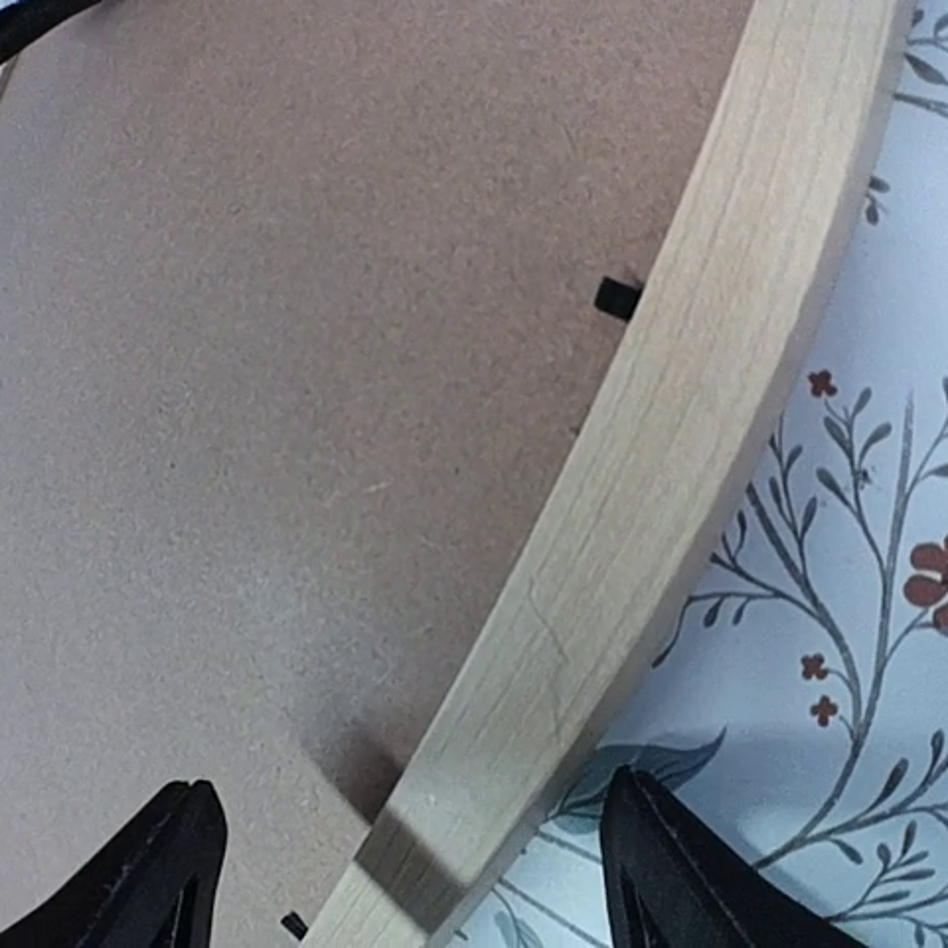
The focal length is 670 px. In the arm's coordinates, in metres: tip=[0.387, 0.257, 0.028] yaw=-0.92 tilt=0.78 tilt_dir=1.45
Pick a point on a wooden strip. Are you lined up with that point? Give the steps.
Wooden strip: pixel (700, 380)
Where the gripper would land if lowered straight down: (407, 815)
Offset right in the image ≈ 0.044 m
Offset up in the image ≈ 0.059 m
Image right, in the arm's axes = (cos(yaw), sin(yaw)) = (cos(-0.92), sin(-0.92)) = (0.606, -0.796)
Image up, in the arm's axes = (-sin(yaw), cos(yaw)) = (0.796, 0.606)
Move = offset right × image right + offset up × image up = 0.044 × (0.606, -0.796) + 0.059 × (0.796, 0.606) = (0.074, 0.001) m
New position = tip + move = (0.387, 0.257) + (0.074, 0.001) = (0.461, 0.258) m
Length of the move = √(0.074² + 0.001²) = 0.074 m
Lined up (within 0.02 m)? 0.074 ≥ 0.02, so no
